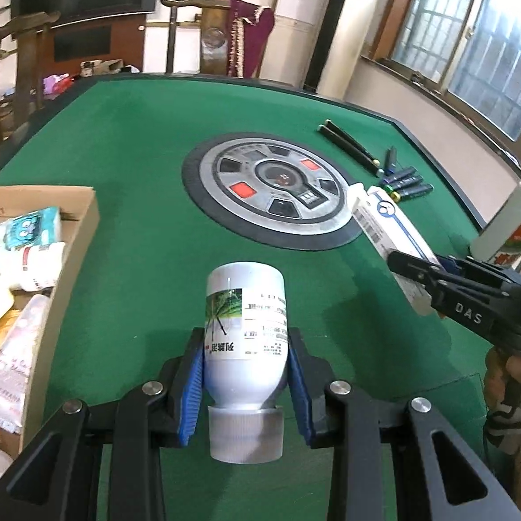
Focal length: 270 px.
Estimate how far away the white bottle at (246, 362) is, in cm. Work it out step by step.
Actual size: about 3.1 cm
Edges: (203, 361), (286, 364)
Apparent size = sqrt((286 - 203)^2 + (364 - 361)^2) = 83 px
Distance = focal length * actual size / apparent size = 270 * 3.1 / 83 = 10.1 cm
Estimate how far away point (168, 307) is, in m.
0.193
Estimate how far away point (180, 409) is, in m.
0.070
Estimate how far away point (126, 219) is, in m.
0.237
